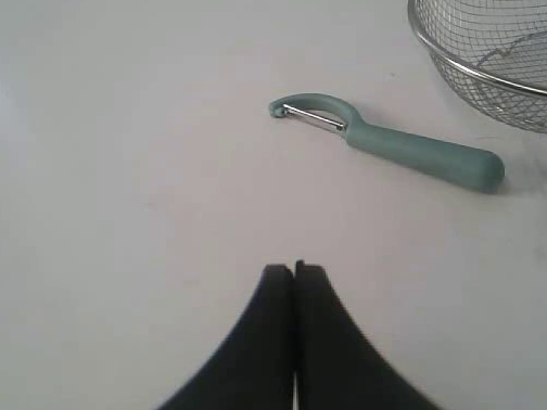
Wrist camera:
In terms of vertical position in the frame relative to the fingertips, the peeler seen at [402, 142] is further up.
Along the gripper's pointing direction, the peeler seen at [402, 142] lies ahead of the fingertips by 20.6 centimeters.
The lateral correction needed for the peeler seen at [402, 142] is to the right.
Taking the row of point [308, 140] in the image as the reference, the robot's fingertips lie below it.
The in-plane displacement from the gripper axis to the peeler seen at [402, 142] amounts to 6.9 centimeters to the right and 3.1 centimeters down.
